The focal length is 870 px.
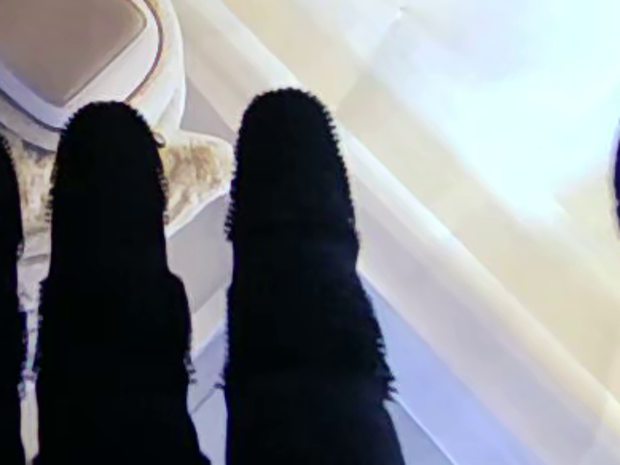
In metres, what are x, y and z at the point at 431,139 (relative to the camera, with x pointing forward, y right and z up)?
(0.560, 0.068, 0.058)

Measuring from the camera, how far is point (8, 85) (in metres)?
0.49

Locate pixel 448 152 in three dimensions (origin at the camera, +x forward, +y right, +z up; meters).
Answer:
(0.563, 0.078, 0.050)

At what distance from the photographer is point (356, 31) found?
55.2 cm

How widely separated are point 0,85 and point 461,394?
32.2cm

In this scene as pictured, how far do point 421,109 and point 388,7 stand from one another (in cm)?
6.6

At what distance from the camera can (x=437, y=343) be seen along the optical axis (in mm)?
549

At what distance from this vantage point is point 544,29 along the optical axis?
59.0 cm

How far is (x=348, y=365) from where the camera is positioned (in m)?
0.10

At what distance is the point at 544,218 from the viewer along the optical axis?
577 mm

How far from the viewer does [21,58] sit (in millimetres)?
487

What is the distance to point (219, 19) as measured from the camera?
20.78 inches

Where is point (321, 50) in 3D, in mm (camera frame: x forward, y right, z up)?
(545, 5, 112)

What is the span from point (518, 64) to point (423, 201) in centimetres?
10.8

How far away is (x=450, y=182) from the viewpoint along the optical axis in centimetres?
56.1
